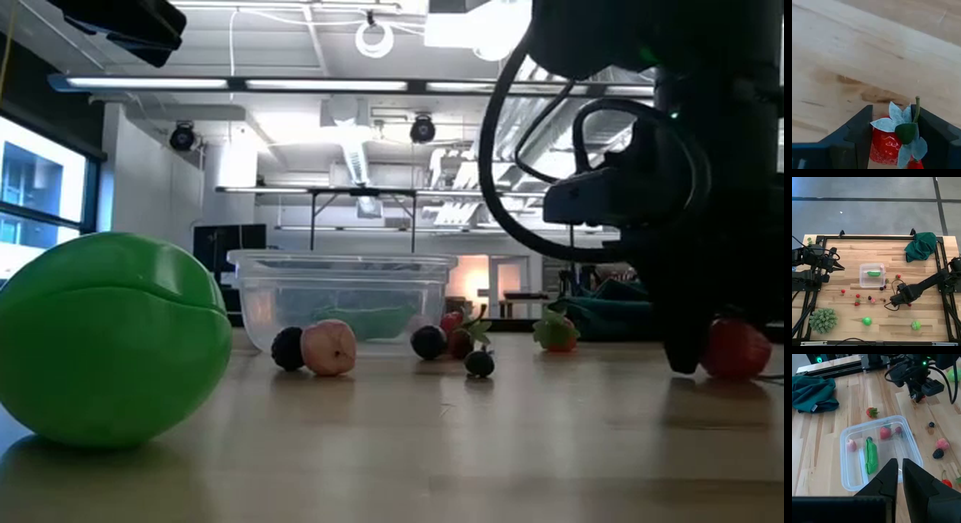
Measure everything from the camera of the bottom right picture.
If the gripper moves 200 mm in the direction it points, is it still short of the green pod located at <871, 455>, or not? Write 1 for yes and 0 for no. 1
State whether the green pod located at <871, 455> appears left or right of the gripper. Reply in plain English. To center on the green pod located at <871, 455>, the arm must translate left.
